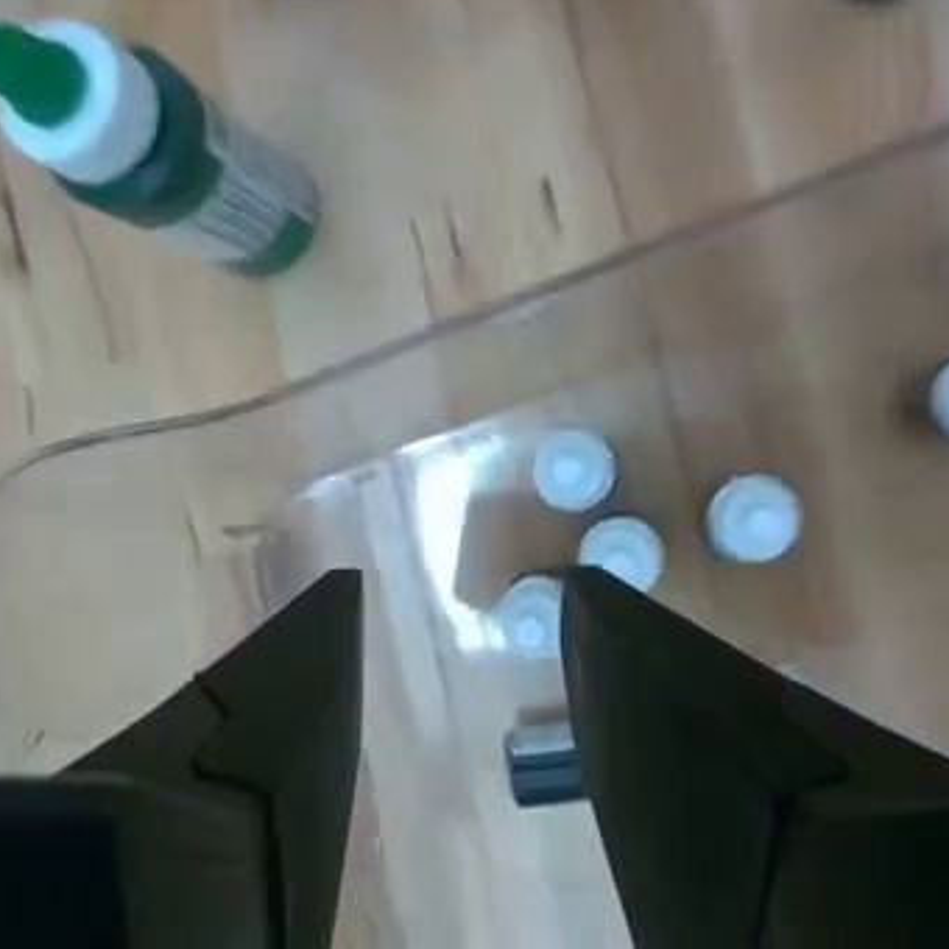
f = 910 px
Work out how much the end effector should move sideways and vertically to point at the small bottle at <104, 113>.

Left 63 millimeters / up 58 millimeters.

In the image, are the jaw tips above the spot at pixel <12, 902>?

Yes.

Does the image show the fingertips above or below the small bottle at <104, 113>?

Below.

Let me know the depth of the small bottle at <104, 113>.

166 millimeters.

